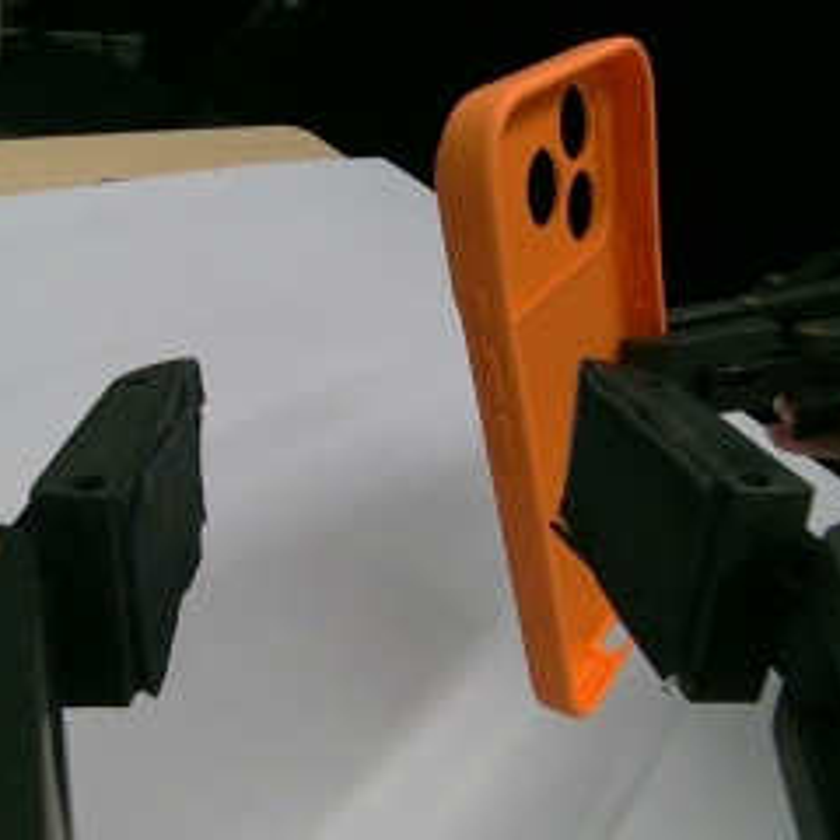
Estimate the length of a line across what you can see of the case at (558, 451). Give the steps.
True span ≈ 14.7 cm
Endpoints: (542, 64), (569, 714)
Span in pixels = sqrt((569 - 542)^2 + (714 - 64)^2) = 651 px
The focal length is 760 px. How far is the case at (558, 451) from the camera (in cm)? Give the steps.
Depth = focal length * true span / span in pixels = 760 * 14.7 / 651 = 17.2 cm
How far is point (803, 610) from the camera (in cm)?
7.1
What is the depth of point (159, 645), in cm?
8.0
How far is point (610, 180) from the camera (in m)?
0.18
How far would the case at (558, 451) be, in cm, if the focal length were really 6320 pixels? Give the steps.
Depth = focal length * true span / span in pixels = 6320 * 14.7 / 651 = 142.7 cm
